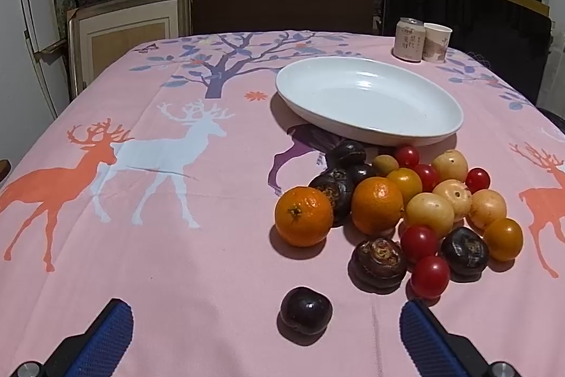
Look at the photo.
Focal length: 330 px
| grip width for the lone dark plum (mm) | 32 |
| the paper cup depth from viewpoint (mm) | 567 |
| estimated depth of the drink can (mm) | 565 |
| Euclidean the paper cup located at x=436, y=42–the lone dark plum located at x=305, y=311 (mm) | 665 |
| further back: the empty white oval plate or the lone dark plum | empty white oval plate |
